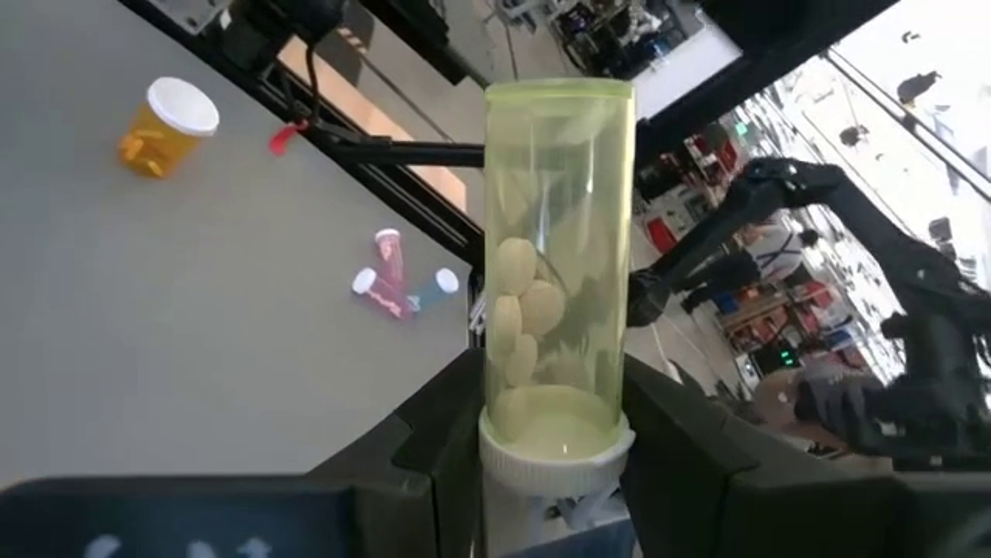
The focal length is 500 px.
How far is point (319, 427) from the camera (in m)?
0.387
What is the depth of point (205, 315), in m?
0.357
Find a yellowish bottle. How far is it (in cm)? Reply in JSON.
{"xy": [556, 264], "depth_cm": 7.7}
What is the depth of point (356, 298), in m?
0.486
